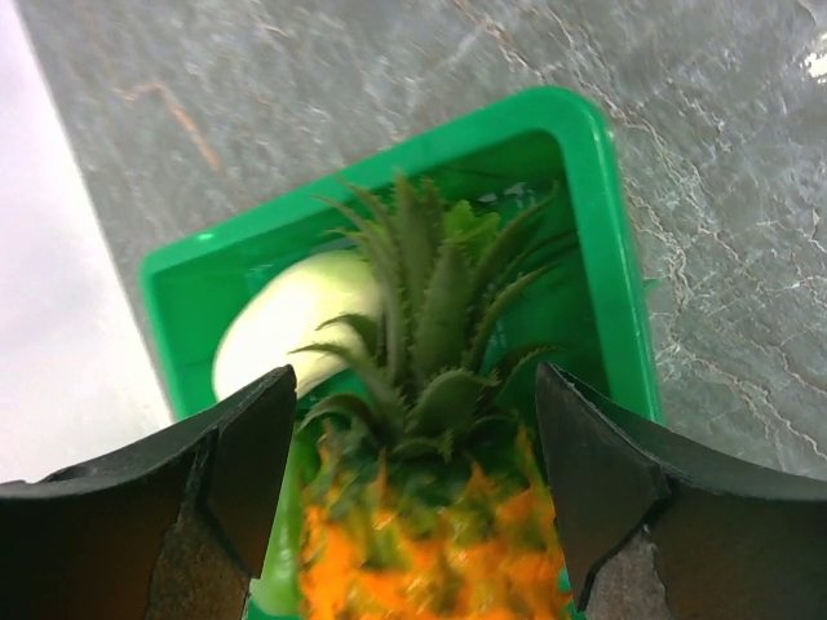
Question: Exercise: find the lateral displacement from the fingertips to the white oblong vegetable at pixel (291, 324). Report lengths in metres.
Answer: Left 0.053 metres.

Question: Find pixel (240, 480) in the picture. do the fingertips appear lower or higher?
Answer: Higher.

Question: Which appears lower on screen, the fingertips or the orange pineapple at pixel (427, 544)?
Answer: The orange pineapple at pixel (427, 544).

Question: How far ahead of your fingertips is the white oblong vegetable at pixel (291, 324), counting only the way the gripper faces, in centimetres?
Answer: Around 5.2 centimetres.

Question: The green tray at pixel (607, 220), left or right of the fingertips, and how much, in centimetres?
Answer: Right 5.0 centimetres.

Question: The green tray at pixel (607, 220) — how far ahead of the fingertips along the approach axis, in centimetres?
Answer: Around 2.1 centimetres.

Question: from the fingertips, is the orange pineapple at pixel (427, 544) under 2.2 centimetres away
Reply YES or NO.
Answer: NO.

